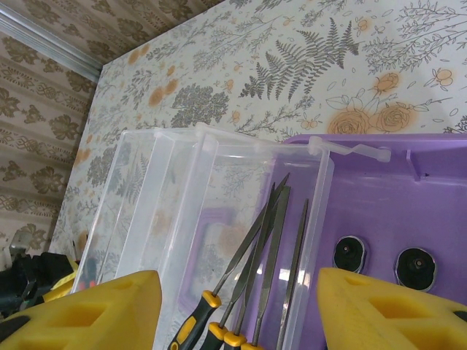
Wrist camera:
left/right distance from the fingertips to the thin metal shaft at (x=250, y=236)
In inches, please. Close to 0.5 in right.
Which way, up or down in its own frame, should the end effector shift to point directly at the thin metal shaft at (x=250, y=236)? It's down in the gripper's frame.
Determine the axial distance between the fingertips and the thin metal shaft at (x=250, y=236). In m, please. Estimated 0.114 m.
